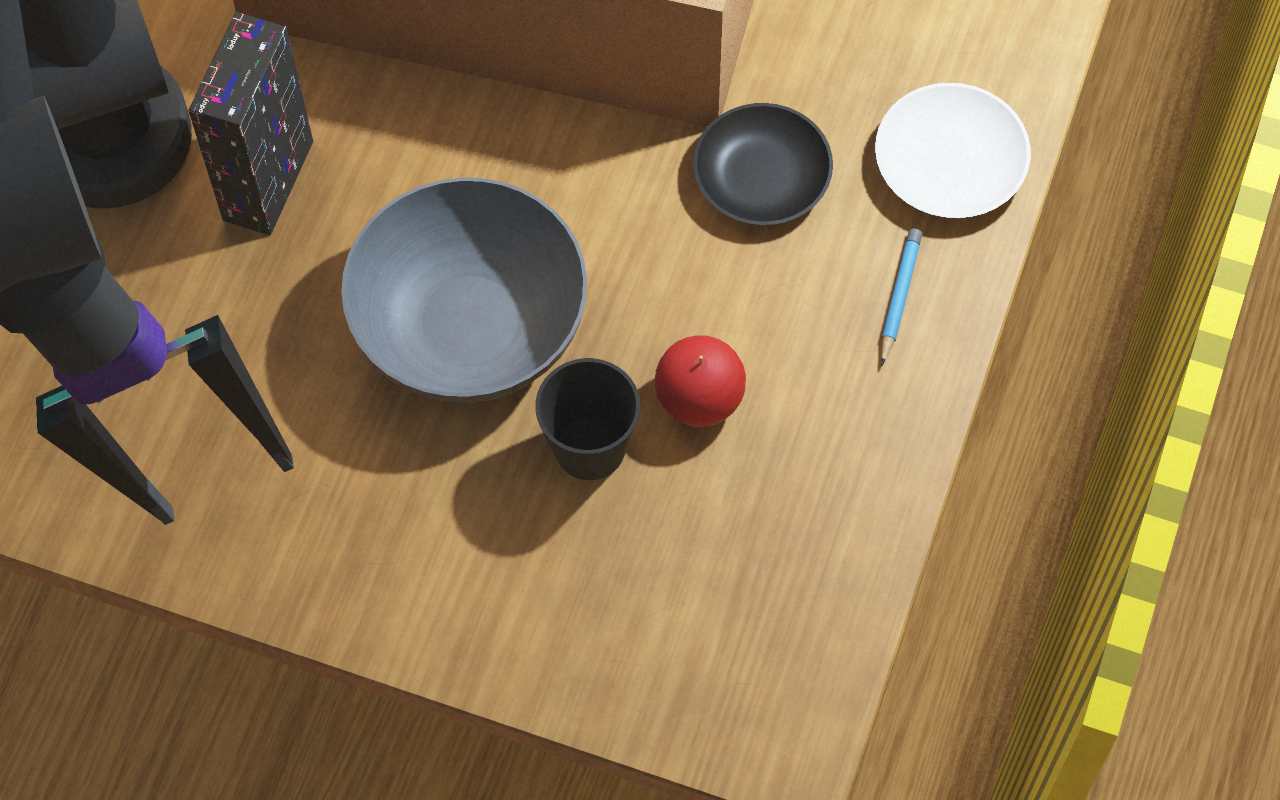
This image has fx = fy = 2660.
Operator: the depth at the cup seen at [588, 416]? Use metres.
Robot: Looks like 2.01 m.
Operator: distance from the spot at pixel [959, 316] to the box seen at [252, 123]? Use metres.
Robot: About 0.56 m apart.
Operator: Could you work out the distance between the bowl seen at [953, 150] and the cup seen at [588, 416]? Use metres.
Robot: Best guess: 0.37 m.
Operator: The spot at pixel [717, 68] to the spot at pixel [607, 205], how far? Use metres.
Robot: Best guess: 0.14 m.
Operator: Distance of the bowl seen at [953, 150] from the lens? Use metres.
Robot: 2.10 m or so.
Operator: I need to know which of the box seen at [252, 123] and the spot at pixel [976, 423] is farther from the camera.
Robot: The more distant is the spot at pixel [976, 423].
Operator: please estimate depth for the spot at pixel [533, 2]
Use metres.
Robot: 2.02 m or so.
